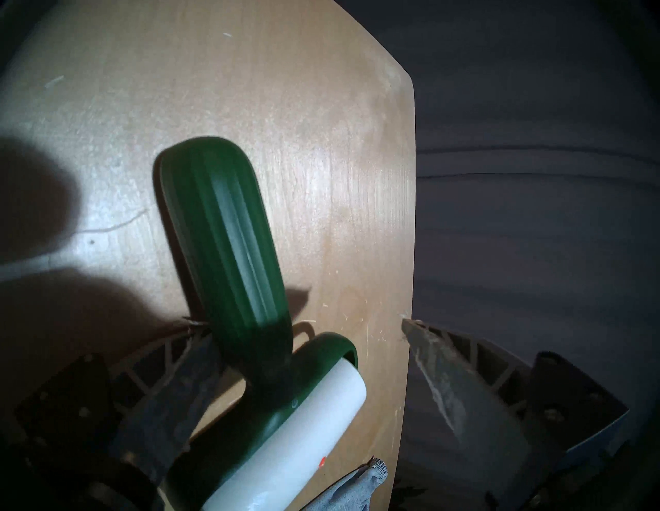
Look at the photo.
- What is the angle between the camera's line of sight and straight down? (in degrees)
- 56°
